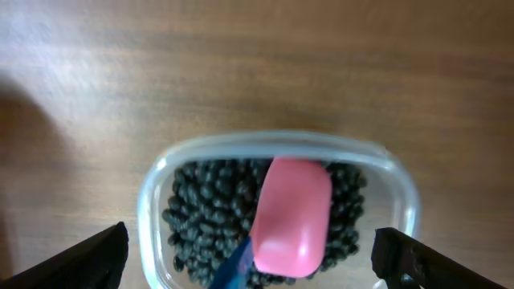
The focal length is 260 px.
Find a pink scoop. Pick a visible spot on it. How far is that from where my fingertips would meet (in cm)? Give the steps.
Where the fingertips would meet: pixel (253, 239), depth ≈ 9.5 cm
Pink scoop: pixel (291, 217), depth ≈ 14.7 cm
Forward = object depth - fingertip depth = 14.7 - 9.5 = 5.2 cm
Right of the fingertips ≈ 2.1 cm
Down from the fingertips ≈ 0.6 cm
Distance = sqrt(forward^2 + right^2 + down^2) = sqrt(5.2^2 + 2.1^2 + 0.6^2) = 5.6 cm
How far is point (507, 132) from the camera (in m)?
0.207
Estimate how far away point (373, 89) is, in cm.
20.2
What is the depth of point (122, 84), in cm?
20.5
